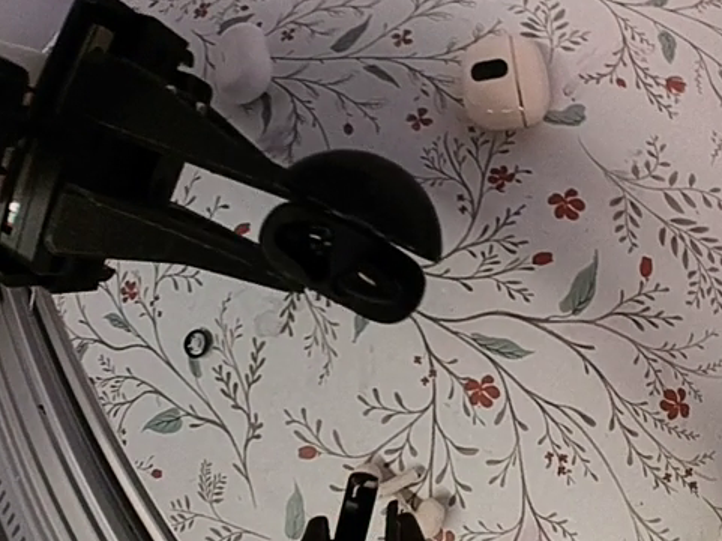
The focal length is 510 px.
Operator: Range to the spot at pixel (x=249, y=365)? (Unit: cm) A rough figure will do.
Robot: 27
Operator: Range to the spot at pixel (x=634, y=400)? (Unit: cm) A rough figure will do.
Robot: 20
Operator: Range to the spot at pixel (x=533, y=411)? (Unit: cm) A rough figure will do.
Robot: 21
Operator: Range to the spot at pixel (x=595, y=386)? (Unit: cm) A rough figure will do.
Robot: 20
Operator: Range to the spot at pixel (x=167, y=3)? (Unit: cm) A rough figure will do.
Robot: 40
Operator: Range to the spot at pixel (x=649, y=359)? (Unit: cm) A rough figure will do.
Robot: 20
